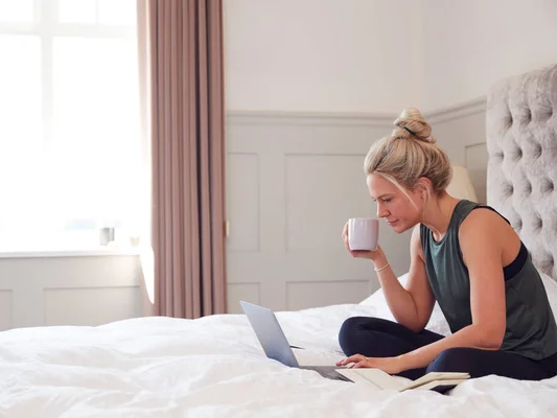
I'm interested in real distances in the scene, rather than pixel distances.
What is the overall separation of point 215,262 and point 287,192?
22.3 inches

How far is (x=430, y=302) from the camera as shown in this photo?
7.58 ft

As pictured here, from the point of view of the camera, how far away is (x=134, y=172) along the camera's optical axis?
4.18 metres

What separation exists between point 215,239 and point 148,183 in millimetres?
448

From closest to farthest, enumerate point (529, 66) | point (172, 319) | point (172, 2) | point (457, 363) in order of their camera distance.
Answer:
point (457, 363)
point (172, 319)
point (529, 66)
point (172, 2)

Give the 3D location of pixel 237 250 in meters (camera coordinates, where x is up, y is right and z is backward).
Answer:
(-0.22, -0.22, -4.17)

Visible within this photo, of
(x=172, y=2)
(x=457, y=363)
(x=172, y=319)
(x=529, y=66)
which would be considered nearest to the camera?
(x=457, y=363)

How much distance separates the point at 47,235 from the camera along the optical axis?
4133mm

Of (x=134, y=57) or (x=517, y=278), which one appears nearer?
(x=517, y=278)

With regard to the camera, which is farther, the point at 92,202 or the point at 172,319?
the point at 92,202

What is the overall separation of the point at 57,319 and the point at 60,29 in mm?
1539

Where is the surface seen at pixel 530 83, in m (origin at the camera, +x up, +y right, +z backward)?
(0.46, 0.93, -2.87)

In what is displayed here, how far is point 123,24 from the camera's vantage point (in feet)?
13.9

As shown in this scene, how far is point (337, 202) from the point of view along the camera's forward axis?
430 cm

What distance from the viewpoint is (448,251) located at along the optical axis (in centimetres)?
203

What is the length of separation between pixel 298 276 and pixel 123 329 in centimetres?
194

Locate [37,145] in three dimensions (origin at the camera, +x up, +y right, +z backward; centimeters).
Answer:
(34, -129, -414)

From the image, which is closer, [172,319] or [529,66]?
[172,319]

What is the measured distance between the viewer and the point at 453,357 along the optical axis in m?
1.75

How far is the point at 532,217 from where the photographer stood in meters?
2.84

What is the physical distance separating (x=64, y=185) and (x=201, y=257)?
0.84m

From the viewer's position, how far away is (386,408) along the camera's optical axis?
1.42 metres

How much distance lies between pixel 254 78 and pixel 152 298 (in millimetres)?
1295
